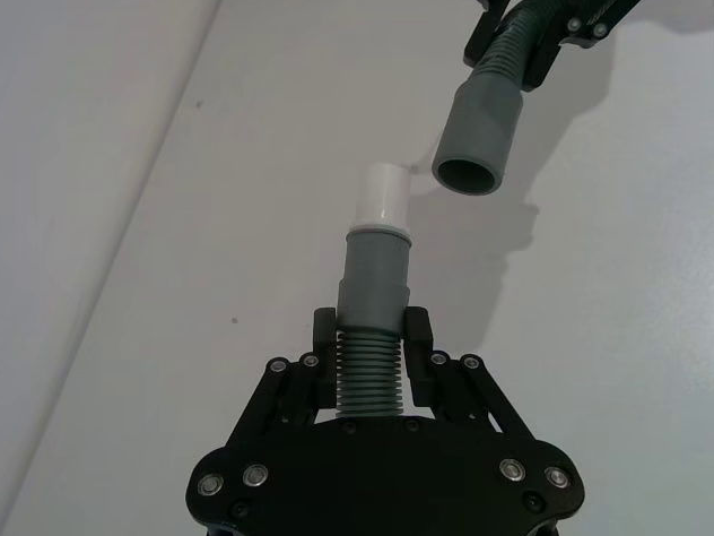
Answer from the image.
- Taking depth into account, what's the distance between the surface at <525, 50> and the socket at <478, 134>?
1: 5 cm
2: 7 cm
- 1: 5 cm
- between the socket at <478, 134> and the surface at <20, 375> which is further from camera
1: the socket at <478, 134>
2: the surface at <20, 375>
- 2: the surface at <20, 375>
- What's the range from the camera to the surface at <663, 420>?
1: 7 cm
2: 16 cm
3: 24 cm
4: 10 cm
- 3: 24 cm
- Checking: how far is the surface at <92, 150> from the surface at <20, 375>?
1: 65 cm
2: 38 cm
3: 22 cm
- 3: 22 cm
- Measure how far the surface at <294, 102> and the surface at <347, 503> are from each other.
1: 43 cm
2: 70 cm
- 1: 43 cm
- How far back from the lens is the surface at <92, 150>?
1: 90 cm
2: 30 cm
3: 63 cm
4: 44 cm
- 4: 44 cm
